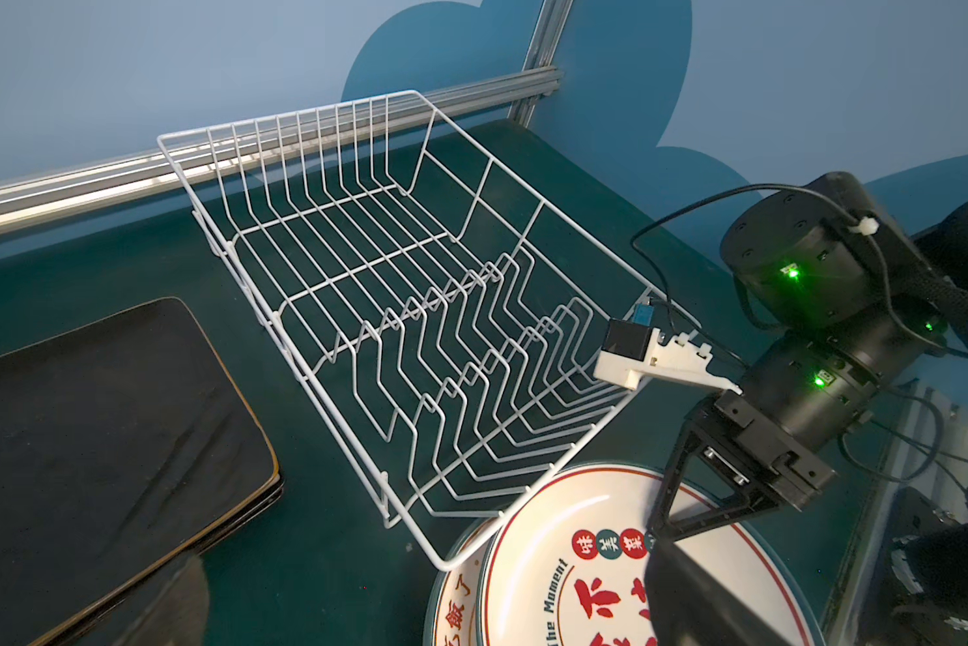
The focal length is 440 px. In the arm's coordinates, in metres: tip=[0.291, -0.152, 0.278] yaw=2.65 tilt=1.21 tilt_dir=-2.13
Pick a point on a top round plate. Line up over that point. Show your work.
Top round plate: at (570, 552)
Going straight down, the gripper lands: below the picture
Gap right in the picture ≈ 0.149 m
Gap up in the picture ≈ 0.057 m
Picture right, in the arm's axes = (cos(yaw), sin(yaw)) = (cos(2.65), sin(2.65)) = (-0.882, 0.472)
Picture up, in the arm's axes = (-sin(yaw), cos(yaw)) = (-0.472, -0.882)
Move = gap right * picture right + gap up * picture up = 0.149 * (-0.882, 0.472) + 0.057 * (-0.472, -0.882) = (-0.158, 0.020) m
New position = tip + move = (0.291, -0.152) + (-0.158, 0.020) = (0.133, -0.132) m
Distance to move = sqrt((-0.158)^2 + 0.020^2) = 0.159 m
Already lined up (within 0.02 m)? 0.159 >= 0.02, so no
